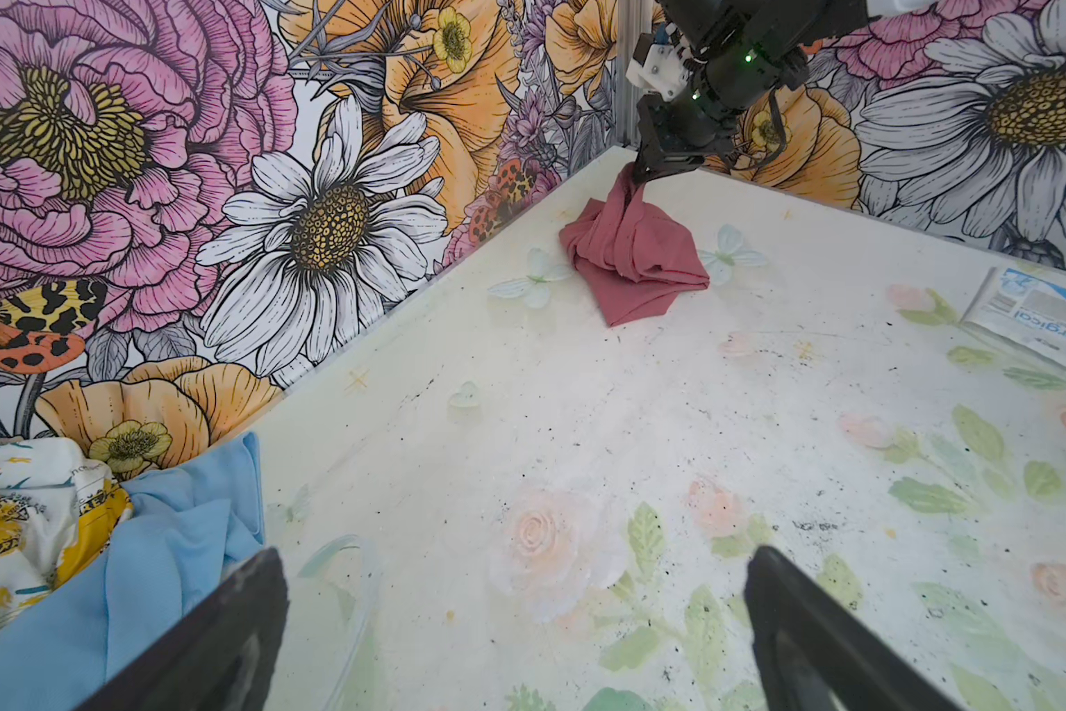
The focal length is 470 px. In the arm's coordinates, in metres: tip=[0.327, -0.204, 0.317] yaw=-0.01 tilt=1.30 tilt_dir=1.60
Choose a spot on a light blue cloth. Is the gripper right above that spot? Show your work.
Light blue cloth: at (69, 643)
Where the gripper would land: below the image
Offset right in the image ≈ -0.350 m
Offset up in the image ≈ 0.065 m
Image right, in the arm's axes = (cos(yaw), sin(yaw)) = (cos(-0.01), sin(-0.01)) = (1.000, -0.010)
Image up, in the arm's axes = (-sin(yaw), cos(yaw)) = (0.010, 1.000)
Move = offset right × image right + offset up × image up = -0.350 × (1.000, -0.010) + 0.065 × (0.010, 1.000) = (-0.349, 0.069) m
Target = tip + move = (0.327, -0.204) + (-0.349, 0.069) = (-0.022, -0.135) m
Length of the move = √((-0.349)² + 0.069²) = 0.356 m
Lined up (within 0.02 m)? 0.356 ≥ 0.02, so no
